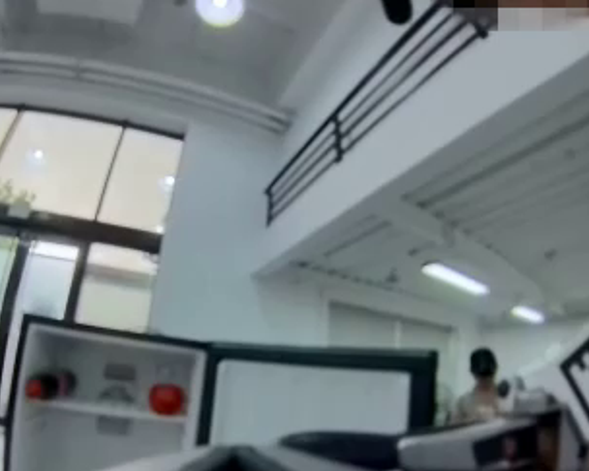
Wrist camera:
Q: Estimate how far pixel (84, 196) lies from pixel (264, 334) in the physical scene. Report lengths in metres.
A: 2.925 m
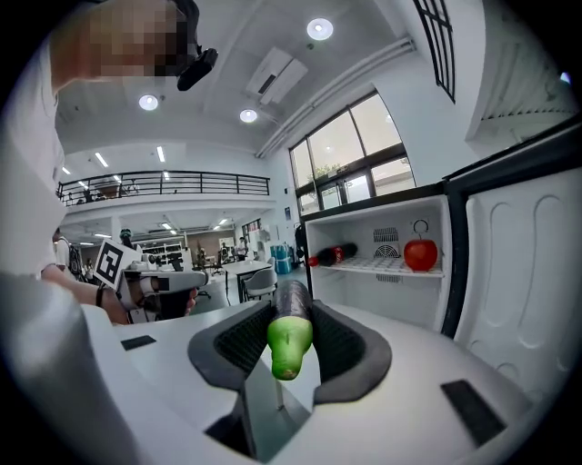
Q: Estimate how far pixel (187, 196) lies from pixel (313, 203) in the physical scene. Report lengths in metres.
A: 3.802 m
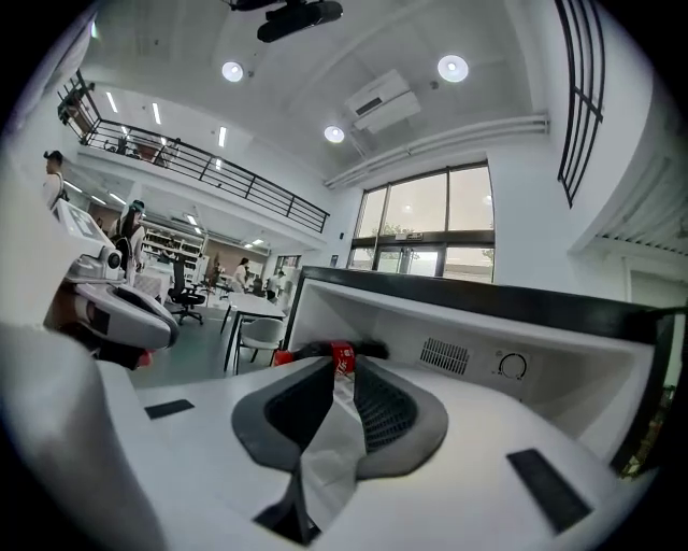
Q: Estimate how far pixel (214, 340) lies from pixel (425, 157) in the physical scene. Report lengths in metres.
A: 5.370 m
